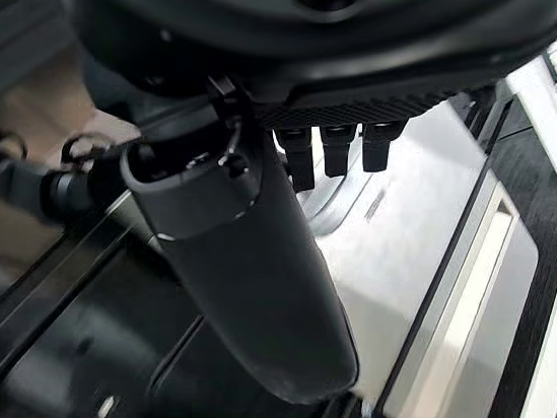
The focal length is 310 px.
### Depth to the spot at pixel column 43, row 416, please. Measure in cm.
17.2

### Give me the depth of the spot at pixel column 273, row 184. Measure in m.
0.061

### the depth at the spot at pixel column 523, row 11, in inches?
1.5

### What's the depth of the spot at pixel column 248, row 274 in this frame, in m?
0.062

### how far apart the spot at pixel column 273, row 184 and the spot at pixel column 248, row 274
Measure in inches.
0.7

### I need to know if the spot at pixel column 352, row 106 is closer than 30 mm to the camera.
No

